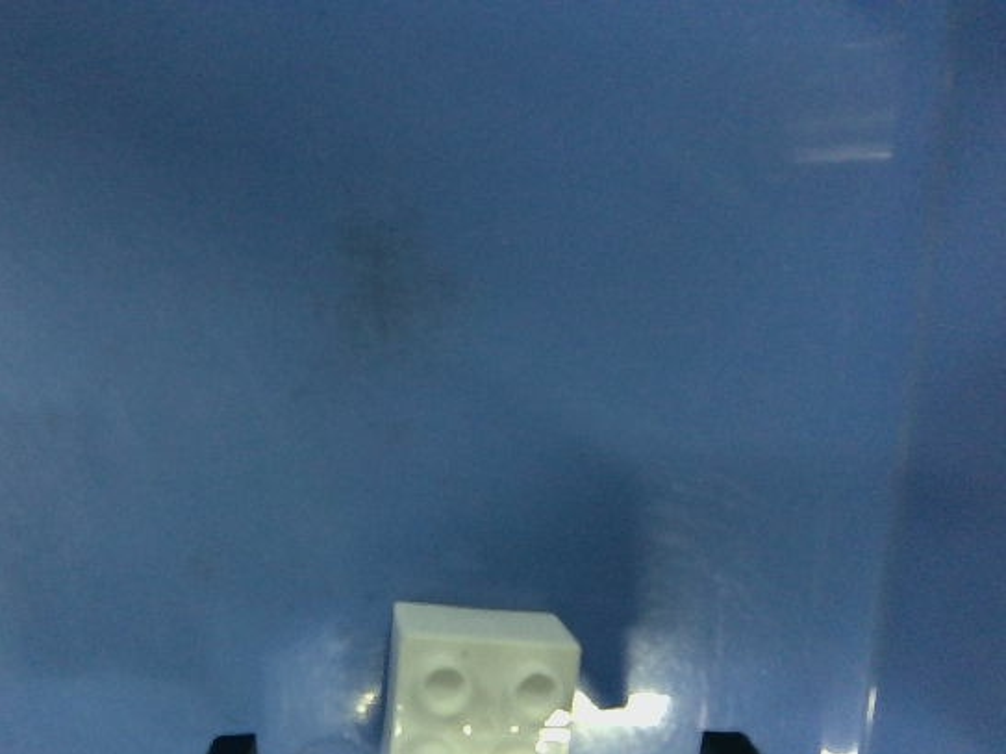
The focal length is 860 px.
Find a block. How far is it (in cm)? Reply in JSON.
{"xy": [480, 680], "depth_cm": 15.5}
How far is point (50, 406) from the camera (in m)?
0.165
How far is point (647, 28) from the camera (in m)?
0.164
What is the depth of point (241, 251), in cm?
16.4
